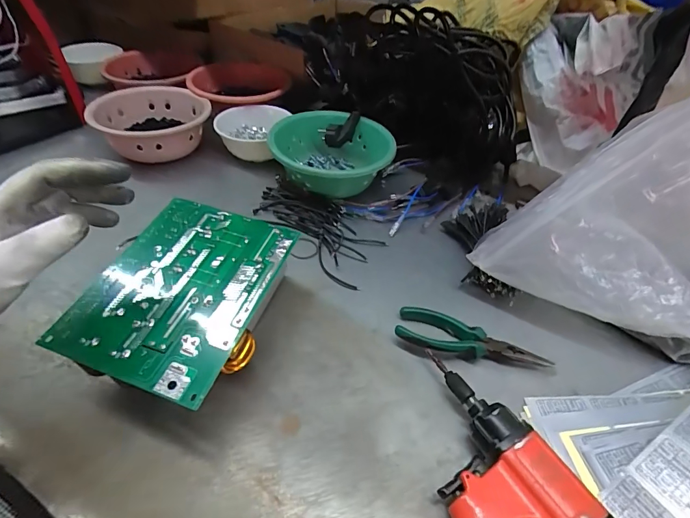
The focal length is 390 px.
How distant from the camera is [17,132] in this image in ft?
2.22

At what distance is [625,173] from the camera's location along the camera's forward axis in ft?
1.13

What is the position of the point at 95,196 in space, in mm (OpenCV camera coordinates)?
(-197, -49, 308)

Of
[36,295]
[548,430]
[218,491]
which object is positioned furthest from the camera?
[36,295]

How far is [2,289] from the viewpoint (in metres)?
0.24

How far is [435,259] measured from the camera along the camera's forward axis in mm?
505

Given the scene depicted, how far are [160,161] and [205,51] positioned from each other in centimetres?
37.5

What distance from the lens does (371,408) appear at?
361 millimetres

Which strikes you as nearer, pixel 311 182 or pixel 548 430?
pixel 548 430

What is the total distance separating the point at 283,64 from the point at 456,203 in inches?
17.24

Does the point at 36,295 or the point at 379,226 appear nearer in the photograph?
the point at 36,295

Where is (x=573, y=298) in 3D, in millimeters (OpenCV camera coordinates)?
(235, 40, 401)

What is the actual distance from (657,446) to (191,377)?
1.304 feet

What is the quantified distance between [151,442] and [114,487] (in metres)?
0.04

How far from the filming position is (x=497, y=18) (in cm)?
69.5

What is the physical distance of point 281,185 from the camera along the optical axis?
574 mm

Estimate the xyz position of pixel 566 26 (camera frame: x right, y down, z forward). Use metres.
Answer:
(0.396, -0.417, 0.700)

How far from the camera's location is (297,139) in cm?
62.1

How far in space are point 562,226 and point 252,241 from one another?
11.86 inches

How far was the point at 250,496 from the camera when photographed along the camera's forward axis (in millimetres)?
306

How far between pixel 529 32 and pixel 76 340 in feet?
2.63

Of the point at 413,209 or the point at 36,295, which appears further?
the point at 413,209

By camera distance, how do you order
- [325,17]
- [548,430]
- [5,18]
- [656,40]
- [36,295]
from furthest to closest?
[325,17] > [5,18] > [656,40] > [36,295] > [548,430]
